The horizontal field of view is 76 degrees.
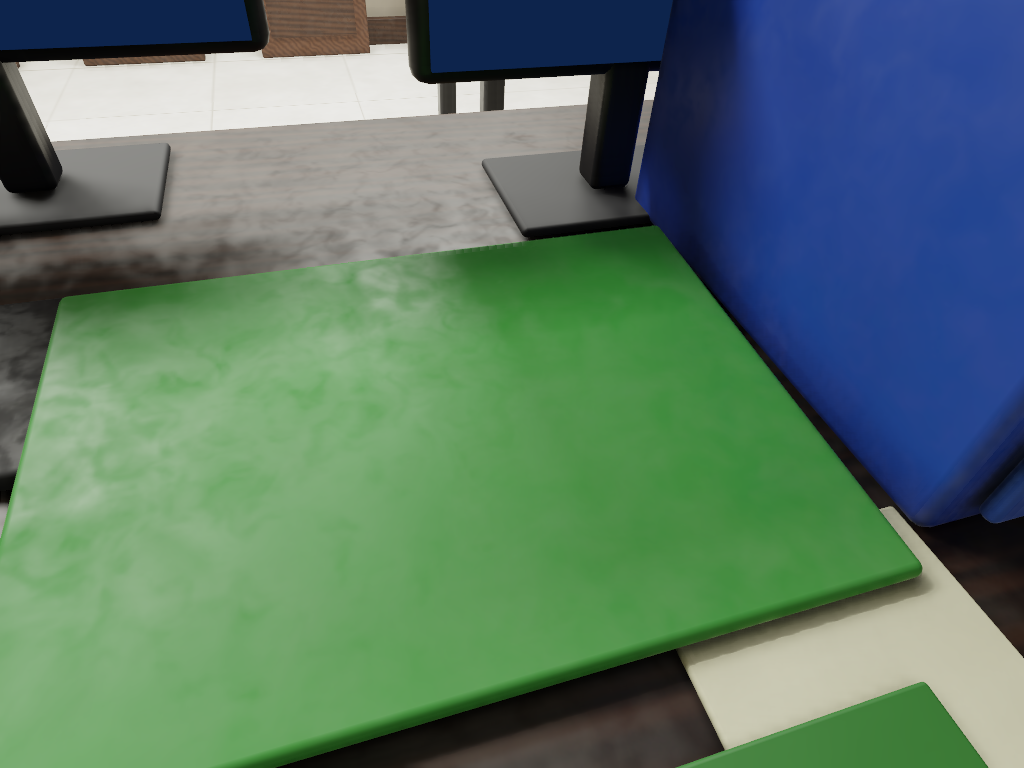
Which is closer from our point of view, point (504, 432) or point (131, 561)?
point (131, 561)

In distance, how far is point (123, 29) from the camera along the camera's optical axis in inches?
24.79

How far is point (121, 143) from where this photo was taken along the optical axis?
2.736 feet

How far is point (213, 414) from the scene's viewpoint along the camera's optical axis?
46.4 centimetres

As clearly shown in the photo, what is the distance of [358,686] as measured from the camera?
34.5 centimetres

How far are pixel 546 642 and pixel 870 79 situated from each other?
0.409 metres

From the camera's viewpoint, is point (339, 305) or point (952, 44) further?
point (339, 305)

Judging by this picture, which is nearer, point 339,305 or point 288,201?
point 339,305

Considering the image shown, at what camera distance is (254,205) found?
0.739m

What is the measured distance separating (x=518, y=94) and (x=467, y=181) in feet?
8.080

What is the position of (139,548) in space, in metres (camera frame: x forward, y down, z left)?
(0.391, 0.098, 0.222)

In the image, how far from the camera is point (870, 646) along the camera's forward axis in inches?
15.39

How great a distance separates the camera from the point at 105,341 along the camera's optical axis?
1.662 feet

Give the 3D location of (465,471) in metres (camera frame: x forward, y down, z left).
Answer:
(0.444, 0.059, 0.032)

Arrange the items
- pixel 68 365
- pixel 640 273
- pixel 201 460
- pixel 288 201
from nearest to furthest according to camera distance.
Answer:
1. pixel 201 460
2. pixel 68 365
3. pixel 640 273
4. pixel 288 201

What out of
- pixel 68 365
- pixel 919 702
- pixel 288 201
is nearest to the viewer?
pixel 919 702

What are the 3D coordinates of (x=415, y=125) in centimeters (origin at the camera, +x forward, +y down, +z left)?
(91.8, -36.2, 13.5)

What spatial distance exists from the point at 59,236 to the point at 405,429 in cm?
48.0

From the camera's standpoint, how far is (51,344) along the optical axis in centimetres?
50.2

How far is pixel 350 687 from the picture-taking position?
345 mm

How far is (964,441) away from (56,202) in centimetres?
85.3

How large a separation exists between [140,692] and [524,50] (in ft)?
1.975

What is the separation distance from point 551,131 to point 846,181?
54.2 centimetres
